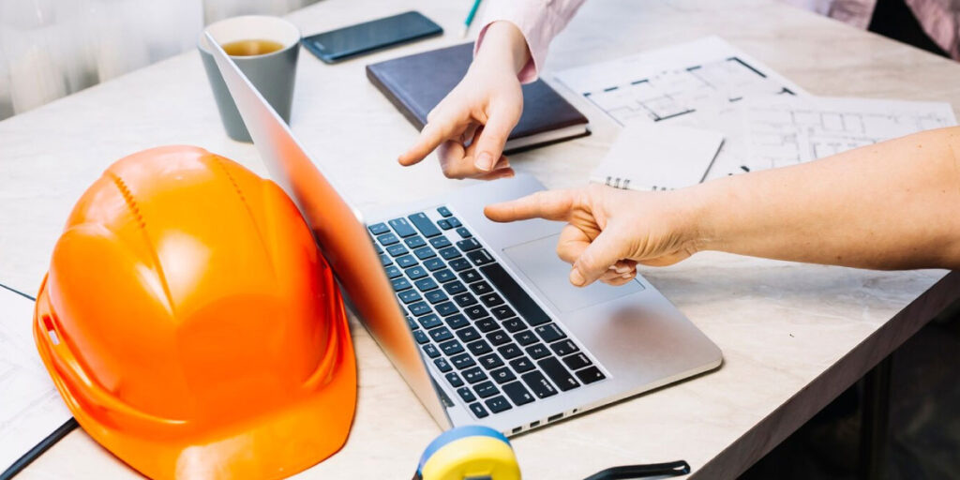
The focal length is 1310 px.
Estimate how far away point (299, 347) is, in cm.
93.0
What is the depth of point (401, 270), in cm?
104.9
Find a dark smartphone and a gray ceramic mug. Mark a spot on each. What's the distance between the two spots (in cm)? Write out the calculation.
Dark smartphone: at (370, 37), depth: about 138.4 cm
Gray ceramic mug: at (253, 67), depth: about 115.5 cm
Offset in the image plane: about 10.4 cm
Depth offset = 138.4 - 115.5 = 22.9 cm
Total distance = sqrt(offset in the image plane^2 + depth offset^2) = sqrt(10.4^2 + 22.9^2) = 25.2 cm
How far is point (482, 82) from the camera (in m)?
1.14
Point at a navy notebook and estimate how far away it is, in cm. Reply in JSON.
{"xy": [447, 72], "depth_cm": 128.9}
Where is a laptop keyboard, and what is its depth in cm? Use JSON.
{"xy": [476, 316], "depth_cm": 100.7}
